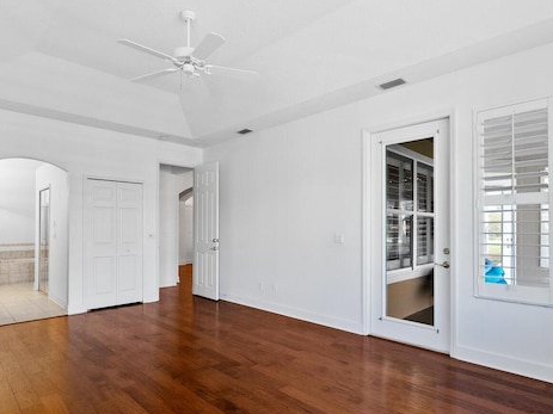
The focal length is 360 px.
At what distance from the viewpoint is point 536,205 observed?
329 centimetres

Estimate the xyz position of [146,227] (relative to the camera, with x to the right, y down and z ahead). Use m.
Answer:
(-2.28, 0.36, 6.08)

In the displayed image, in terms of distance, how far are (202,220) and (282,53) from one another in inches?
135

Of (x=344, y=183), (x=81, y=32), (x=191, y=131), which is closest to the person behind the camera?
(x=81, y=32)

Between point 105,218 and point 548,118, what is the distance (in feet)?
18.8

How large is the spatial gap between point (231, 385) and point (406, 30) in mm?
3514

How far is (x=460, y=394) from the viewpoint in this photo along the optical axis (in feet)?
9.27

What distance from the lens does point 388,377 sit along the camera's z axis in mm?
3105

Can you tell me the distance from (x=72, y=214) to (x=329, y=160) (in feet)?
12.8

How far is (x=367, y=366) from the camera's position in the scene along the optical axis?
3.34m

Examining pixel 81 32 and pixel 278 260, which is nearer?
pixel 81 32

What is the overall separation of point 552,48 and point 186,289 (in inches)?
264

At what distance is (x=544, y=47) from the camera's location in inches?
130

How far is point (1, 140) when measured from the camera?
466cm

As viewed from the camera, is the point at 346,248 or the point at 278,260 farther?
the point at 278,260

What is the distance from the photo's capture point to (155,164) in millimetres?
6256

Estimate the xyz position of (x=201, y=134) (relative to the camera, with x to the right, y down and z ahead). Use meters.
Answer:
(-1.29, -1.23, 6.05)

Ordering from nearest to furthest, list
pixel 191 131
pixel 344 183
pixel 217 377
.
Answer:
pixel 217 377 < pixel 344 183 < pixel 191 131

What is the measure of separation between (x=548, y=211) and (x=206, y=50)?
10.7 ft

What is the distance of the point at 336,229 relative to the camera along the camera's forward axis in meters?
4.70

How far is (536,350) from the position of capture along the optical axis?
3188 millimetres

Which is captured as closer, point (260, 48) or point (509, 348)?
point (509, 348)

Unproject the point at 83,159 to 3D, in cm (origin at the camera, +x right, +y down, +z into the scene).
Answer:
(-300, -73, 539)
